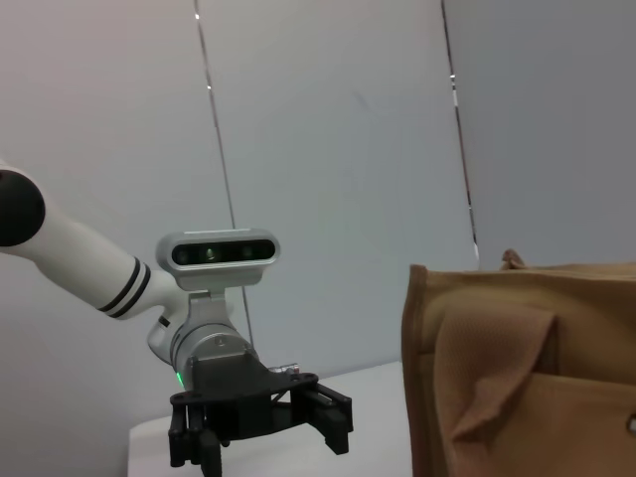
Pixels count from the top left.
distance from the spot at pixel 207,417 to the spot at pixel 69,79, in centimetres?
Estimated: 62.9 cm.
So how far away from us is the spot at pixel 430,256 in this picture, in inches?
Roughly 40.1 in.
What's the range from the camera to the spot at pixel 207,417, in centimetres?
Close to 39.2 cm.
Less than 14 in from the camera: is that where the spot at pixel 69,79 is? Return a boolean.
false
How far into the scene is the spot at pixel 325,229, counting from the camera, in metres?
0.961 m, roughly.
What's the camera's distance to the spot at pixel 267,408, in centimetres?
Roughly 39.5 cm.
